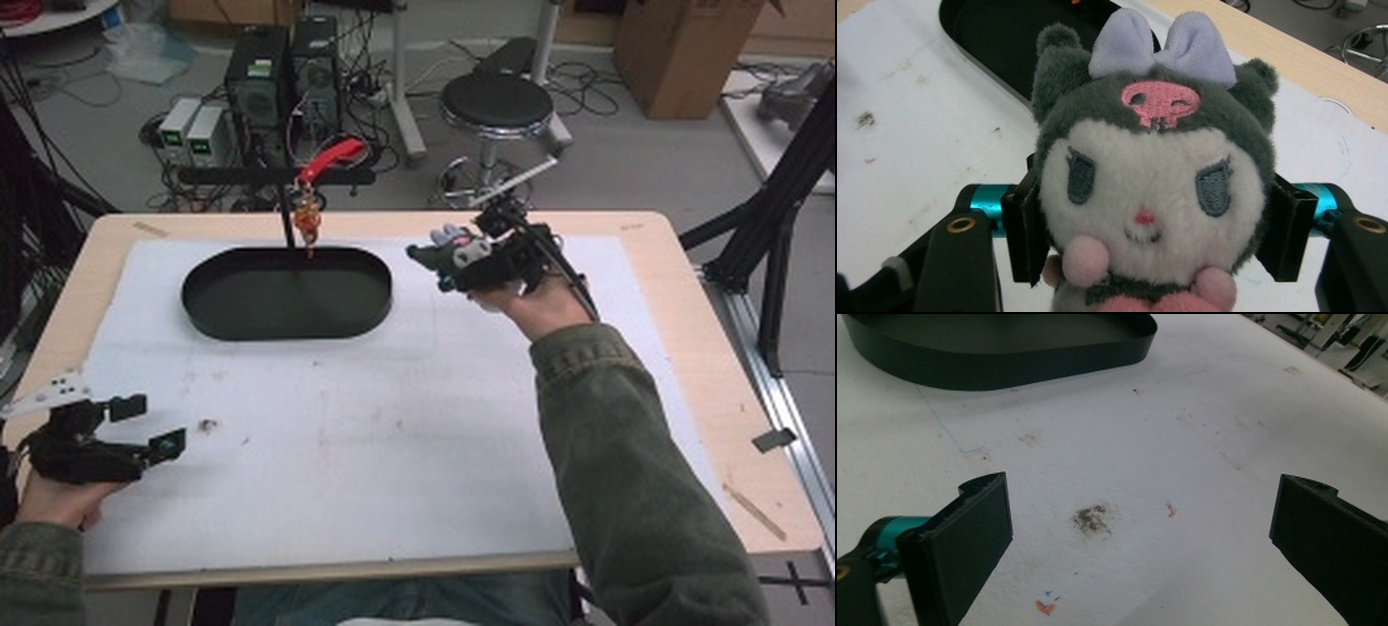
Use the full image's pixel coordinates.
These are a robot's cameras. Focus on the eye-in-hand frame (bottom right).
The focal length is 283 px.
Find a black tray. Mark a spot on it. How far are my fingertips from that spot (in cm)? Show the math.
Where the fingertips would meet: pixel (1136, 488), depth ≈ 11.4 cm
Black tray: pixel (998, 346), depth ≈ 26.1 cm
Ahead = object depth - fingertip depth = 26.1 - 11.4 = 14.7 cm
Right of the fingertips ≈ -11.5 cm
Down from the fingertips ≈ -12.3 cm
Straight-line distance = √(ahead² + right² + down²) = √(14.7² + (-11.5)² + (-12.3)²) = 22.4 cm
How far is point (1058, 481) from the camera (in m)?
0.179
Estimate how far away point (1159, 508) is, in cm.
18.9
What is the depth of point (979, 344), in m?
0.252
